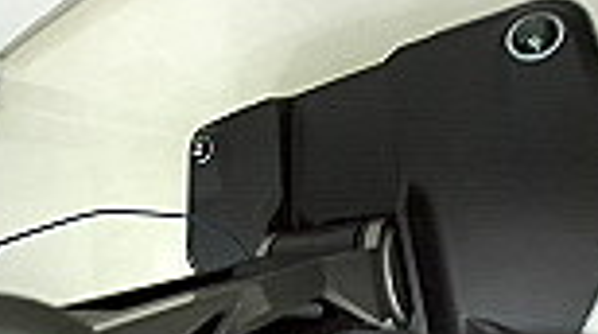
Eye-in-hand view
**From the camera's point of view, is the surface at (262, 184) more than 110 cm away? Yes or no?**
no

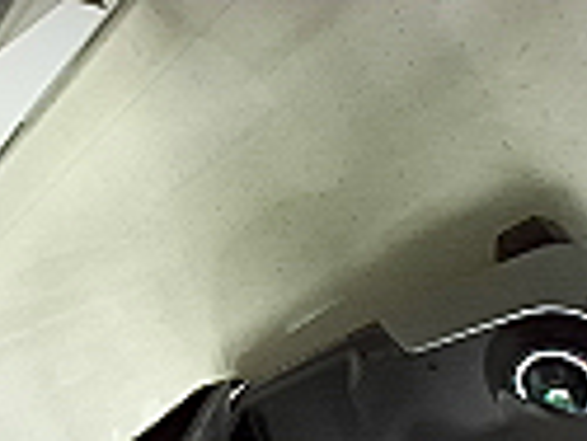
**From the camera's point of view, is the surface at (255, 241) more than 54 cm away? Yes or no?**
yes

